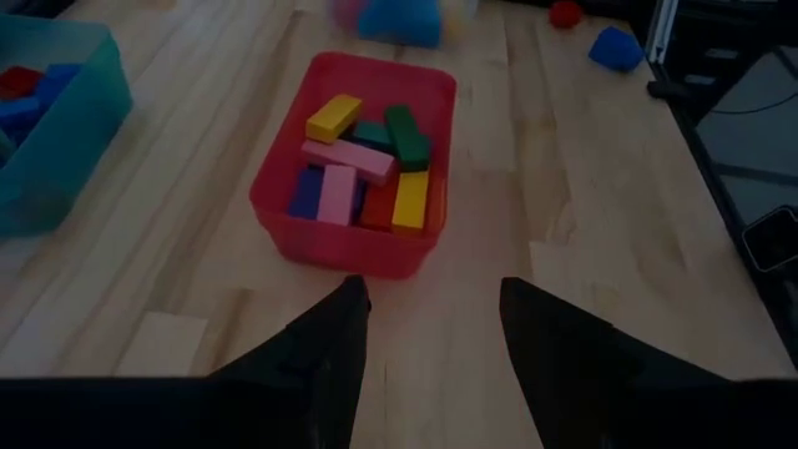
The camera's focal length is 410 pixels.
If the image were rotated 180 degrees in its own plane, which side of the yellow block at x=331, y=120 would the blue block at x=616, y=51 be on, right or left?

left

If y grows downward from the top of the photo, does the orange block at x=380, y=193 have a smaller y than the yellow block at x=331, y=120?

no

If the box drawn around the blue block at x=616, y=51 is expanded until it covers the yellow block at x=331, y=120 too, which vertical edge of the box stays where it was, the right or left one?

right

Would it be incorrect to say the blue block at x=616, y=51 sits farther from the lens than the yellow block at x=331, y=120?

no

